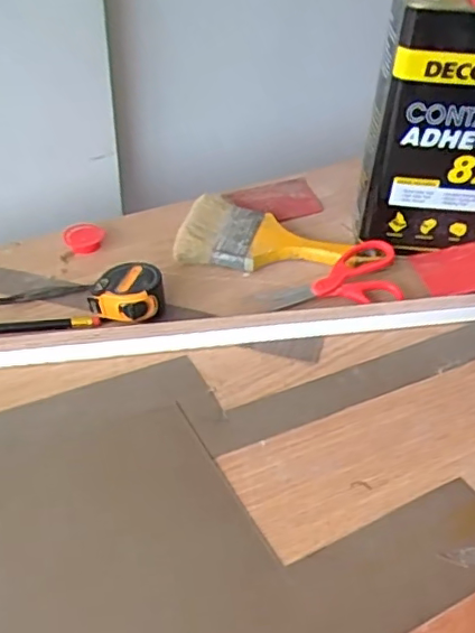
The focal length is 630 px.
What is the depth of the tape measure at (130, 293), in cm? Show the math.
Edge pixels: (87, 298), (164, 298)
Physical size ≈ 7.4 cm
Apparent size = 164 − 87 = 77 px
Distance = focal length × physical size / apparent size = 630 × 7.4 / 77 = 60.5 cm
